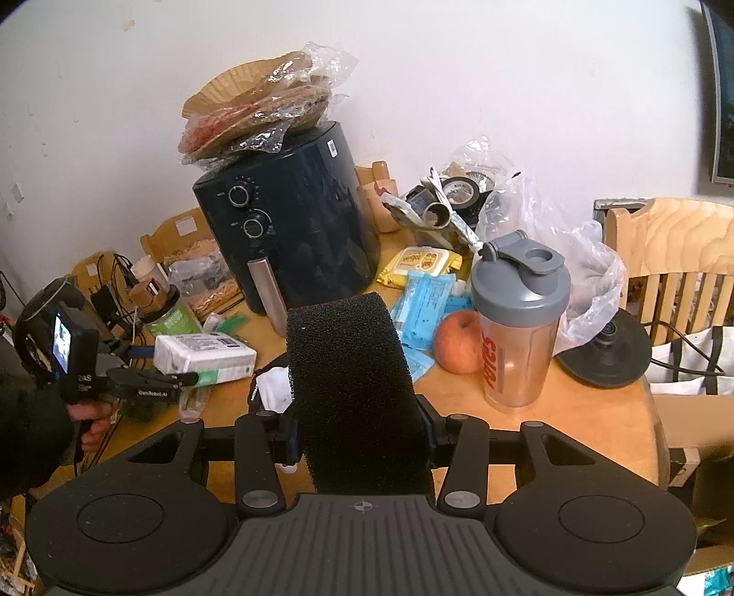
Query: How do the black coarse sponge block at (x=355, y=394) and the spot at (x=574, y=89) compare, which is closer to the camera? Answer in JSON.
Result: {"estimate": "black coarse sponge block at (x=355, y=394)"}
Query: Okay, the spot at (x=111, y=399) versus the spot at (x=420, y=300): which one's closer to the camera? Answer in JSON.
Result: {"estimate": "spot at (x=111, y=399)"}
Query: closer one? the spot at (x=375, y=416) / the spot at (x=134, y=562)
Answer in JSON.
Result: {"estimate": "spot at (x=134, y=562)"}
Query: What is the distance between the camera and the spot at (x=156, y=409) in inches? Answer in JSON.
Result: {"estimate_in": 18.7}
